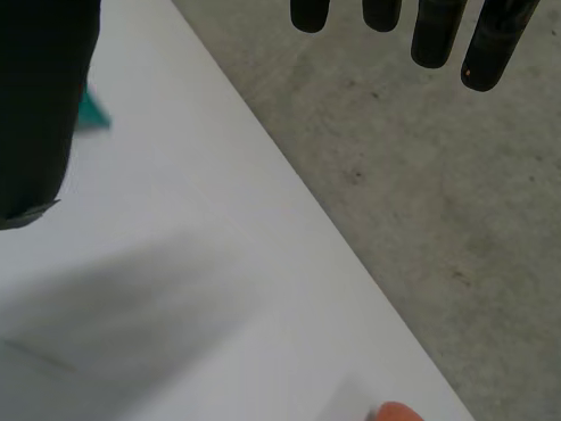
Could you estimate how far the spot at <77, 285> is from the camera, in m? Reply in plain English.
Relative to the camera, the spot at <77, 285> sits at a depth of 0.279 m.

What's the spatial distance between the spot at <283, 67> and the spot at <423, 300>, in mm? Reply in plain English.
A straight line from the spot at <283, 67> to the spot at <423, 300> would be 414 mm long.

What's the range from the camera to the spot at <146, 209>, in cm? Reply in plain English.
Relative to the camera, the spot at <146, 209> sits at a depth of 36.8 cm.

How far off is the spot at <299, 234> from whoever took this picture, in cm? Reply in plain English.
The depth of the spot at <299, 234> is 57.0 cm.

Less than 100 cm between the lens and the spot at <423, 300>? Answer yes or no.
Yes.

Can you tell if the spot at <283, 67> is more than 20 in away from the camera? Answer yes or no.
Yes.

